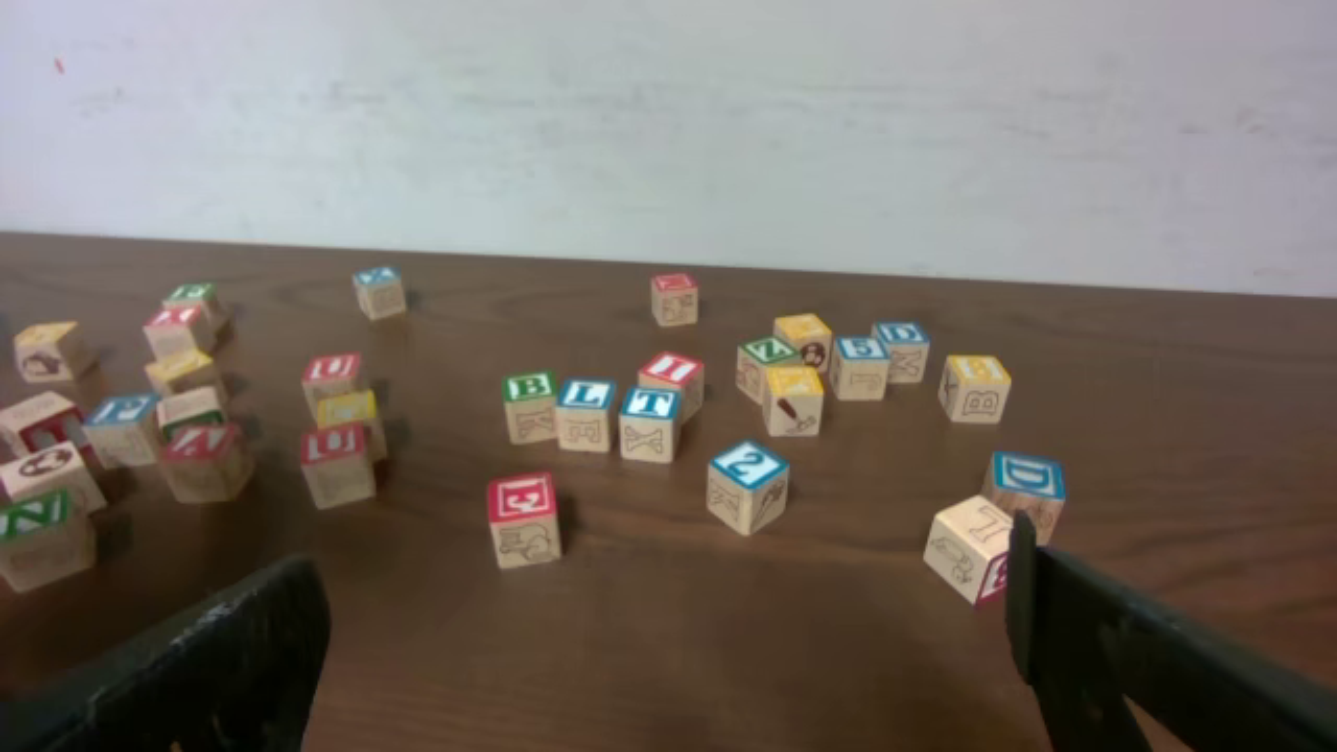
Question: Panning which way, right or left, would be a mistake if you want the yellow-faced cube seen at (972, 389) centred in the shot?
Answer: left

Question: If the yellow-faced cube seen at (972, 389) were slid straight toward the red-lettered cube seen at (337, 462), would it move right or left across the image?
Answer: left

